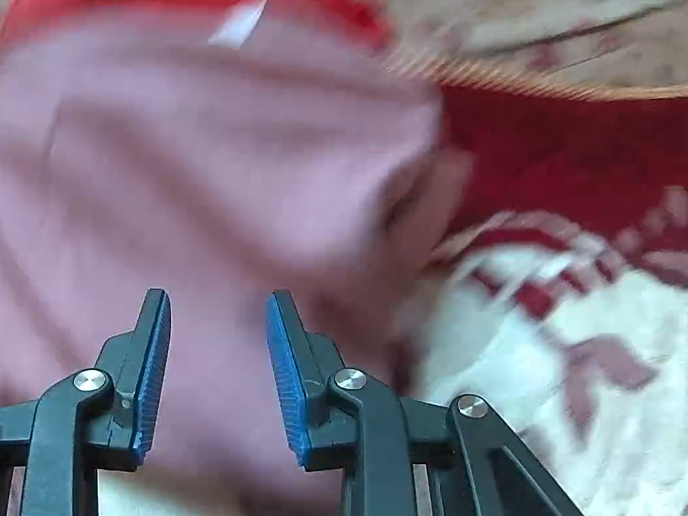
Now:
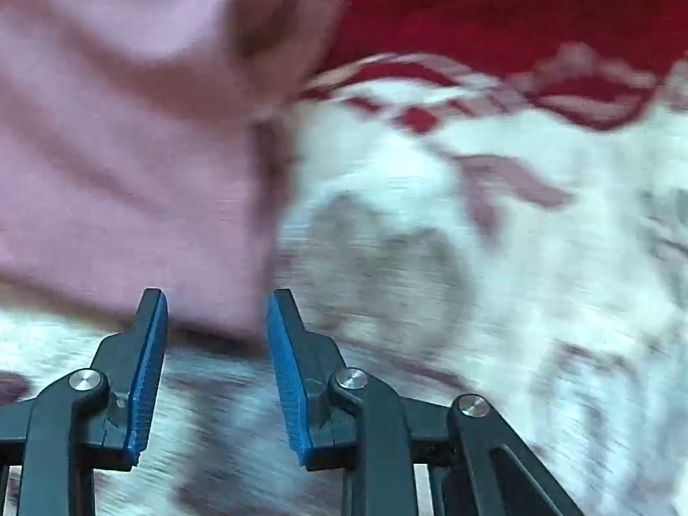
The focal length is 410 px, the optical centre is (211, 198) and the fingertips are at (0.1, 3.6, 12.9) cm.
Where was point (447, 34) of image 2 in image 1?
[562, 187]
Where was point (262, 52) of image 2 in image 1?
[396, 225]
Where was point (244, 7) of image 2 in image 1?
[393, 182]
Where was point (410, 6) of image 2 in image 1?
[530, 155]
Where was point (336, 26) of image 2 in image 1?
[462, 188]
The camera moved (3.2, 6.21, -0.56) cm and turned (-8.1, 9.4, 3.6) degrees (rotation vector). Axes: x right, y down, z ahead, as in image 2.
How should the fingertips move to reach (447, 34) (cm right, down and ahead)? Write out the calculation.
Match in image 1: (562, 187)
Lens distortion: too large to triangulate
Depth ≈ 23.0 cm
Right of the camera ≈ 16.2 cm
Down from the camera ≈ -11.2 cm
Offset = (right, down, depth) - fingertips = (16.2, -11.2, 23.0) - (0.1, 3.6, 12.9) = (16.1, -14.8, 10.1) cm
Is that point where the fingertips would close? no
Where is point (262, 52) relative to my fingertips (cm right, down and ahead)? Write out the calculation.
Match in image 1: (396, 225)
Lens distortion: too large to triangulate
Depth ≈ 21.5 cm
Right of the camera ≈ 2.8 cm
Down from the camera ≈ -8.1 cm
Offset = (right, down, depth) - fingertips = (2.8, -8.1, 21.5) - (0.1, 3.6, 12.9) = (2.7, -11.7, 8.6) cm
Is that point where the fingertips would close? no
